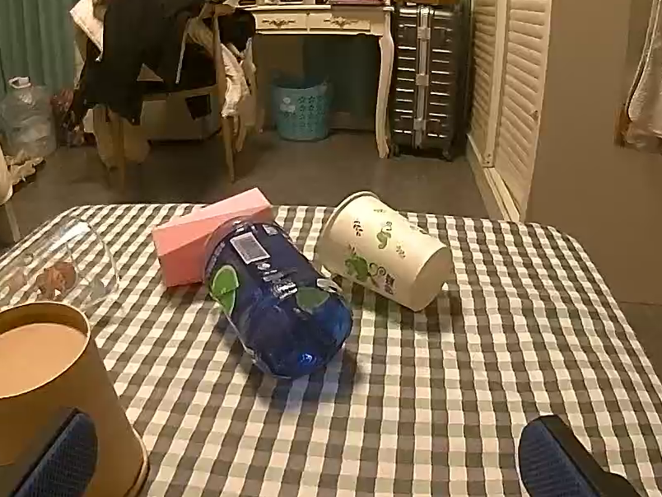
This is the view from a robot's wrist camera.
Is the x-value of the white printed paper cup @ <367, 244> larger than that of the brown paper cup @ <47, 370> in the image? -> yes
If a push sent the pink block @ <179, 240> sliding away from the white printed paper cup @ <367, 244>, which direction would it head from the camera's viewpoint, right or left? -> left
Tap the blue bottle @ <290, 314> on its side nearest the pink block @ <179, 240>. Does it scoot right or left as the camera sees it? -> right
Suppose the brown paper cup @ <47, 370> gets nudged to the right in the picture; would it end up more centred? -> yes
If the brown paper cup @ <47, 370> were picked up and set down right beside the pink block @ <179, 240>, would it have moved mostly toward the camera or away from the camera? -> away from the camera
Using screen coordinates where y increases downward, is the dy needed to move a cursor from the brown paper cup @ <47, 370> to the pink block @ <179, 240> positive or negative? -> negative
